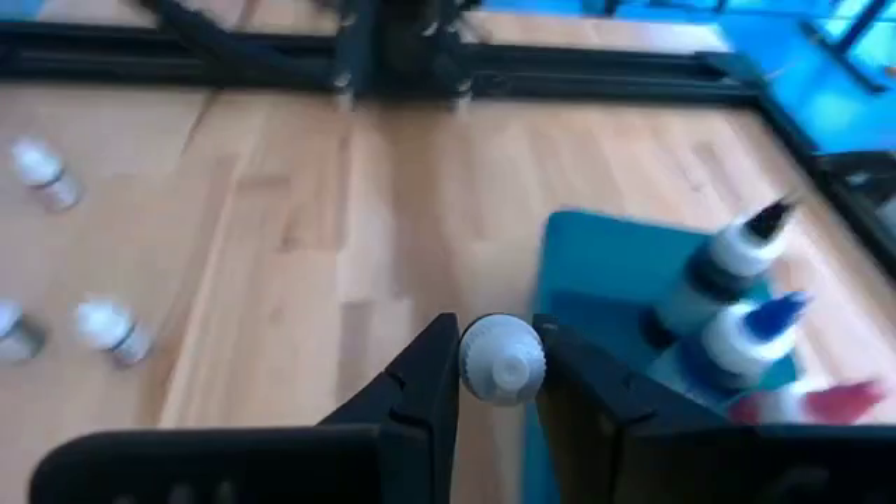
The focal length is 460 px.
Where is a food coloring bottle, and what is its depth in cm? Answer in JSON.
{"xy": [500, 359], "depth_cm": 8.6}
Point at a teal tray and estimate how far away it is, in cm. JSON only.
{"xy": [608, 266], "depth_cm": 28.4}
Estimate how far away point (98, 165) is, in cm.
31.8
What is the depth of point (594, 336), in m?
0.282
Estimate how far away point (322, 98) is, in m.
0.391
